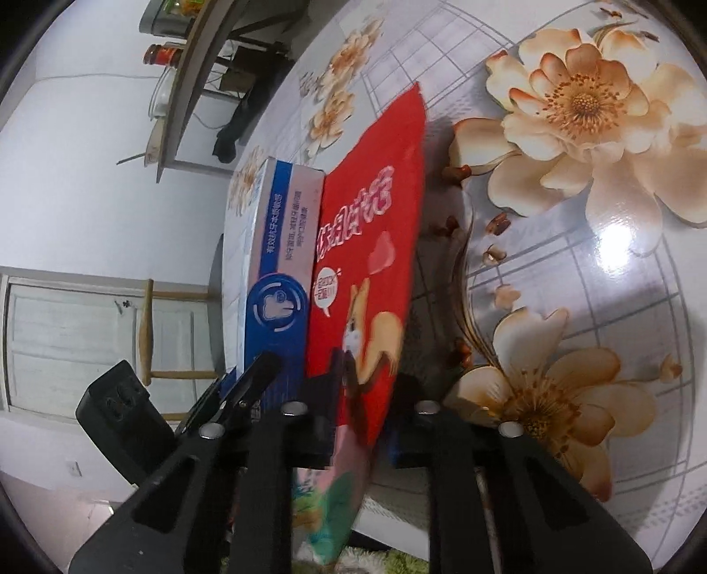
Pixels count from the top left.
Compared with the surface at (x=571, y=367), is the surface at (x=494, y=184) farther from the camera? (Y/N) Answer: Y
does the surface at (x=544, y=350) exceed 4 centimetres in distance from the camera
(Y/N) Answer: Y
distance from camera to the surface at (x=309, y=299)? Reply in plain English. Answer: About 17.6 centimetres from the camera.
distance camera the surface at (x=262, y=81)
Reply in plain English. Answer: It's roughly 77.1 centimetres from the lens.
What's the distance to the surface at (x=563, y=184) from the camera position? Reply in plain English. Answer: I'd estimate 7.3 centimetres.
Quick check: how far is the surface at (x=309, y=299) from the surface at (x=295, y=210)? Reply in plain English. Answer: Around 5.9 centimetres, point to point.
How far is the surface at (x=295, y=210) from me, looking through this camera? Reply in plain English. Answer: It's about 16.8 centimetres away.
